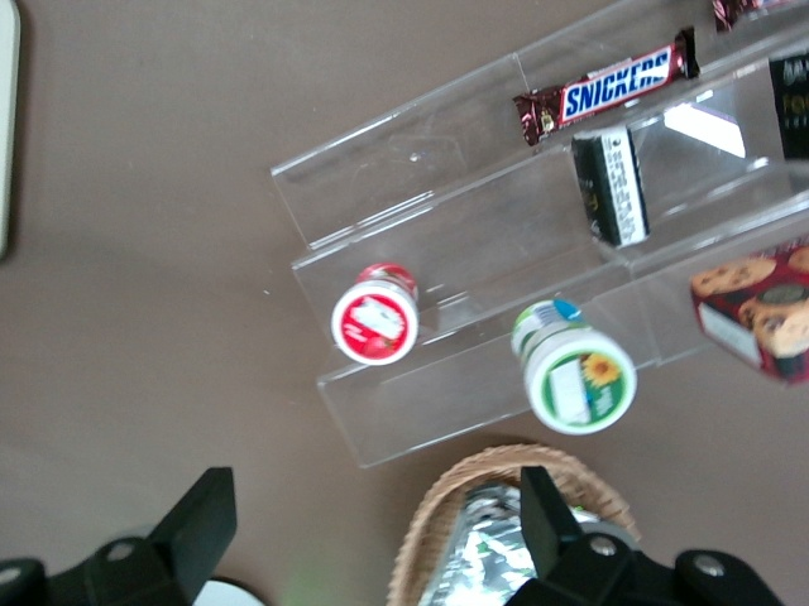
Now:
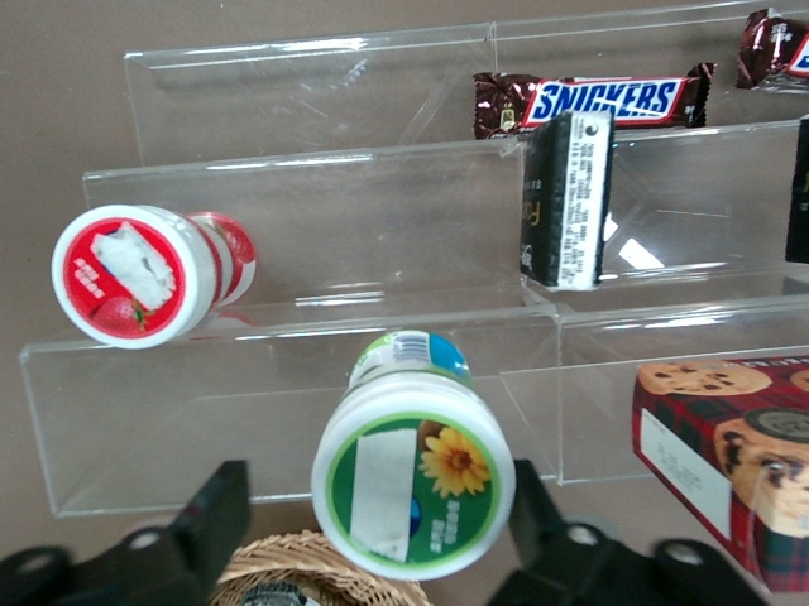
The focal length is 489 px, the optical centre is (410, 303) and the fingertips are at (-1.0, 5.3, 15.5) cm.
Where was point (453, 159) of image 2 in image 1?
[522, 174]
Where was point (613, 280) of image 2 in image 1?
[660, 219]
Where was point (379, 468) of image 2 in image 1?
[564, 383]
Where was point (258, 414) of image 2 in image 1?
[460, 379]
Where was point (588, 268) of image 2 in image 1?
[639, 226]
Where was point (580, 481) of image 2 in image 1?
[672, 359]
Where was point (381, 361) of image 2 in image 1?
[534, 328]
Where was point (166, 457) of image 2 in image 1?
[414, 418]
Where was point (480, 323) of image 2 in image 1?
[580, 283]
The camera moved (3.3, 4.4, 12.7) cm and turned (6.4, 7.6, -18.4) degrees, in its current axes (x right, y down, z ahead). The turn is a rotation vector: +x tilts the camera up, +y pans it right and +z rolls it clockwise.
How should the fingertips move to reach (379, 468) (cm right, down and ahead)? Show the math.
Same point in image 1: (564, 383)
Lens distortion: small
Corrected for the turn = (564, 383) rotated by (-6.4, -7.6, 18.4) degrees = (458, 471)
Shift in x = 458 - 379 = 79 px
Pixels from centre = 458 - 410 = 48 px
Depth = (focal length * move right - pixels from centre * move ahead) / shift = (489 * 3.3 - 48 * 12.7) / 79 = (1613.7 - 609.6) / 79 = 1004.1 / 79 = 12.7 cm
Right of the camera = (x - centre x) * depth / focal length = (379 - 410) * 12.7 / 489 = -0.8 cm
Down from the camera = (y - centre y) * depth / focal length = (468 - 303) * 12.7 / 489 = 4.3 cm
Offset = (right, down, depth) - fingertips = (-0.8, 4.3, 12.7) - (-1.0, 5.3, 15.5) = (0.2, -1.0, -2.8) cm
Between the fingers? maybe
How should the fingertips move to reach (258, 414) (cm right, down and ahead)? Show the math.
Same point in image 1: (460, 379)
Lens distortion: small
Corrected for the turn = (460, 379) rotated by (-6.4, -7.6, 18.4) degrees = (360, 437)
Shift in x = 360 - 258 = 102 px
Pixels from centre = 360 - 410 = -50 px
Depth = (focal length * move right - pixels from centre * move ahead) / shift = (489 * 3.3 - (-50) * 12.7) / 102 = (1613.7 - (-635)) / 102 = 2248.7 / 102 = 22.0 cm
Right of the camera = (x - centre x) * depth / focal length = (258 - 410) * 22.0 / 489 = -6.8 cm
Down from the camera = (y - centre y) * depth / focal length = (414 - 303) * 22.0 / 489 = 5.0 cm
Offset = (right, down, depth) - fingertips = (-6.8, 5.0, 22.0) - (-1.0, 5.3, 15.5) = (-5.8, -0.3, 6.5) cm
Between the fingers? no
